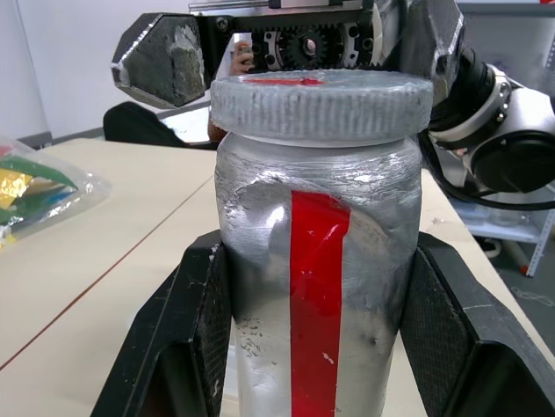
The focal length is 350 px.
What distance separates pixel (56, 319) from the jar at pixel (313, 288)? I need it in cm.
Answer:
~27.1 cm.
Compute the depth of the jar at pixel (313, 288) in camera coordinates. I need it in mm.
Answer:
~73 mm.
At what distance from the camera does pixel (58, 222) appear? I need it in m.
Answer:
~0.395 m.
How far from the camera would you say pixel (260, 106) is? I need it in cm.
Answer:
~6.3 cm.
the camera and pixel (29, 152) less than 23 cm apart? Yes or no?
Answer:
No.
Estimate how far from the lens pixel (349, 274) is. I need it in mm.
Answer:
~71 mm.
